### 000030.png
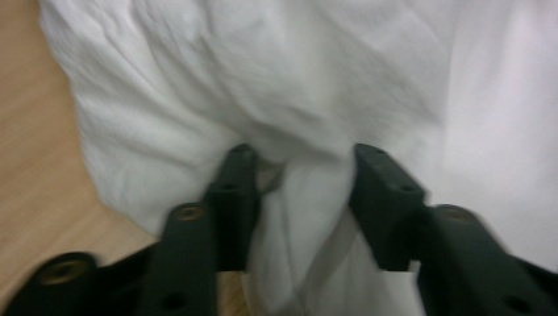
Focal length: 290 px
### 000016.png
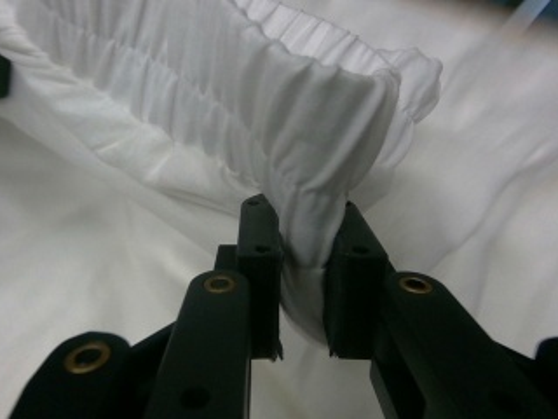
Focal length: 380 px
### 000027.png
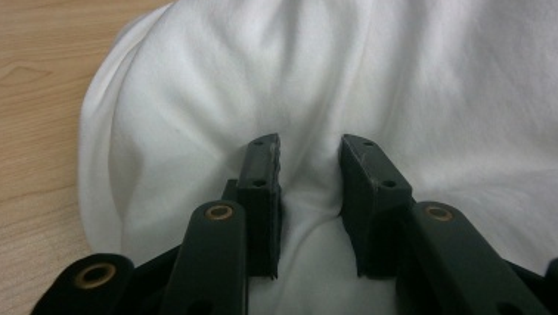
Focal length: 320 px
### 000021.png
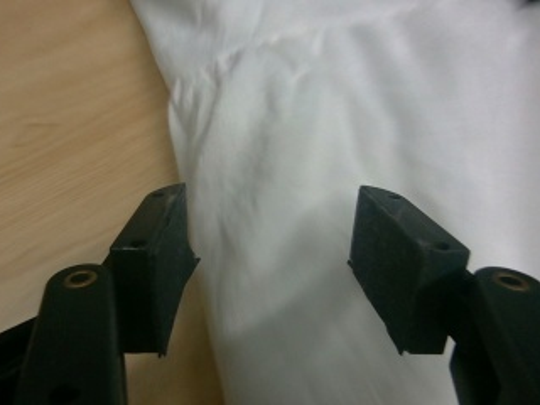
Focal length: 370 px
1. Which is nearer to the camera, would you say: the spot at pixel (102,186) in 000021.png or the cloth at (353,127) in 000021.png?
spot at pixel (102,186) in 000021.png
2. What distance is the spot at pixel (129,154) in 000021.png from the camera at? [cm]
16.3
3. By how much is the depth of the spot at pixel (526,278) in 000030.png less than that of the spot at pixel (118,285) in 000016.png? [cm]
13.1
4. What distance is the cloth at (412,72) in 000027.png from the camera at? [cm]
10.3
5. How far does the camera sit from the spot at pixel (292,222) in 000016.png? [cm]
8.7
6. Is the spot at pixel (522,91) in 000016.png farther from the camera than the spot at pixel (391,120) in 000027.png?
yes
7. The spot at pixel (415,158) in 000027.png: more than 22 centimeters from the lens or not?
no
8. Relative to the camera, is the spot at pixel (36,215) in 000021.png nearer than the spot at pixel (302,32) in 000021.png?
yes
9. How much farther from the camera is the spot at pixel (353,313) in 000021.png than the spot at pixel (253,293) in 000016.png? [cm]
5.6
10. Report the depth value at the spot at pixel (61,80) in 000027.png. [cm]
15.1
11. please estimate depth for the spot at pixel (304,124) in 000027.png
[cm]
10.0
